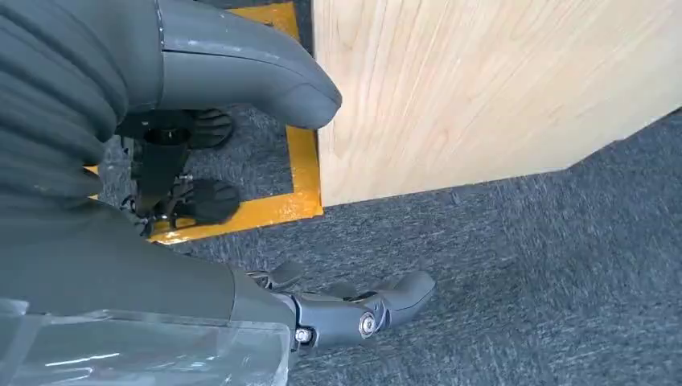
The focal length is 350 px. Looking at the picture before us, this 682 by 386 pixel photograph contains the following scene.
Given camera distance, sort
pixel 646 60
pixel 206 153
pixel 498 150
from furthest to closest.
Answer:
pixel 206 153 > pixel 498 150 > pixel 646 60

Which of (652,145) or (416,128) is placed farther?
(652,145)

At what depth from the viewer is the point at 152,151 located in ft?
1.387

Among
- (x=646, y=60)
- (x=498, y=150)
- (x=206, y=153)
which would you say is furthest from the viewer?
(x=206, y=153)

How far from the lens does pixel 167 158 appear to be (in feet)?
1.476

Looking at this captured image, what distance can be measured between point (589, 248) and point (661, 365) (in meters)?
0.245

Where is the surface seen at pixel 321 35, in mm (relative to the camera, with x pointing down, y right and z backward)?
(-135, -17, -292)

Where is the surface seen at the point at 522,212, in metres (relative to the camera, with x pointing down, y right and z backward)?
(0.038, 0.403, -0.769)

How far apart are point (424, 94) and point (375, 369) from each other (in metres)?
0.528

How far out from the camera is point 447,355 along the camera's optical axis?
2.233ft

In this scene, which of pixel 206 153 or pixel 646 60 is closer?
pixel 646 60

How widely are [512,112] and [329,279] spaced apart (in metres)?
0.456

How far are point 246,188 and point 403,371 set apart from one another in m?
0.496

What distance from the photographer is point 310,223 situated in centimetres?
75.1

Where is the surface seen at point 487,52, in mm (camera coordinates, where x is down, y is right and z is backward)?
(-144, 148, -349)

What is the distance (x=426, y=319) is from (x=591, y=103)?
473 mm

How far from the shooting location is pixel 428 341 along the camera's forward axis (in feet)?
2.257

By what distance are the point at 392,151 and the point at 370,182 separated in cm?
12.8

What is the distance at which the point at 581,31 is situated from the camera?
34.4 cm

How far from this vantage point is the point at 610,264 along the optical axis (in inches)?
29.07

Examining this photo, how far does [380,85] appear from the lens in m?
0.373

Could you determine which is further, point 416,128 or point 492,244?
point 492,244

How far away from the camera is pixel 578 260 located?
0.740 metres
